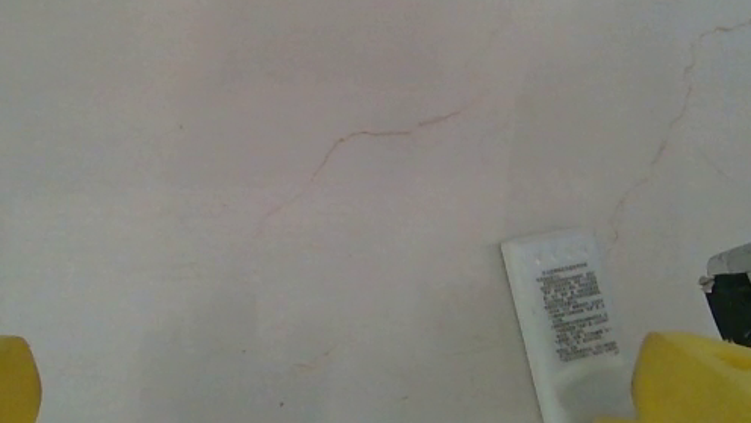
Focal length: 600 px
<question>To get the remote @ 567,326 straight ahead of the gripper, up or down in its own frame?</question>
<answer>down</answer>
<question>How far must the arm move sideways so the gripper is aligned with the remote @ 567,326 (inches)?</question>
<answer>right: 4.4</answer>
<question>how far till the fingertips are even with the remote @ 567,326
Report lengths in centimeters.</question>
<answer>14.8</answer>
